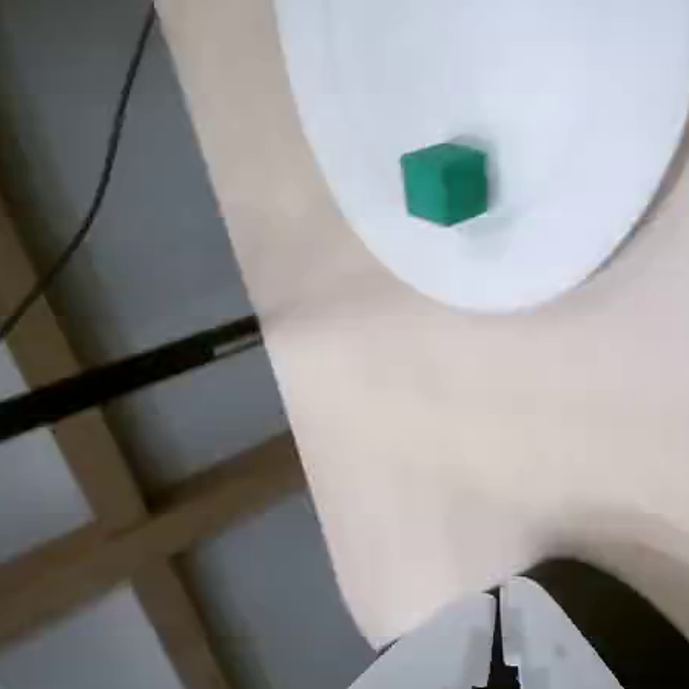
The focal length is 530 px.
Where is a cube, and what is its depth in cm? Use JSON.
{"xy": [444, 185], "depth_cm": 15.1}
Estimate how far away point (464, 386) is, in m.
0.211
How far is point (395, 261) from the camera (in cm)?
19.9
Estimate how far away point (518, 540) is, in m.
0.225
